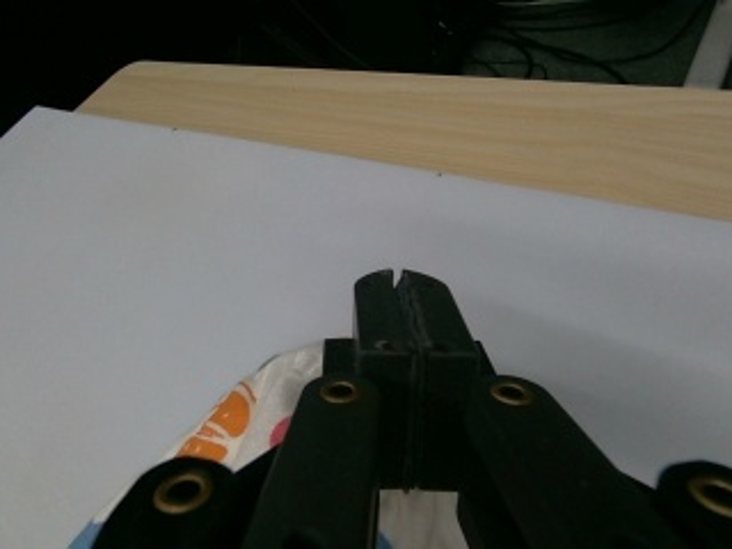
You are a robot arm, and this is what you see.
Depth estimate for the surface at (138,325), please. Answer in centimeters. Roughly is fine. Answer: 23 cm from the camera.
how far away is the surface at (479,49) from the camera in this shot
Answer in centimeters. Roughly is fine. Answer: Around 140 cm.
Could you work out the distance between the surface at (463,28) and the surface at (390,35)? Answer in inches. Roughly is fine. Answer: The distance is about 8 in.
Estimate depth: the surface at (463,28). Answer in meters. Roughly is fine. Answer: It's about 1.33 m away.
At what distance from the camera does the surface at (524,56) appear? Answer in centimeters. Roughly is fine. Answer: Estimated at 133 cm.
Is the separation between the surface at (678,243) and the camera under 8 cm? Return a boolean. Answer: false
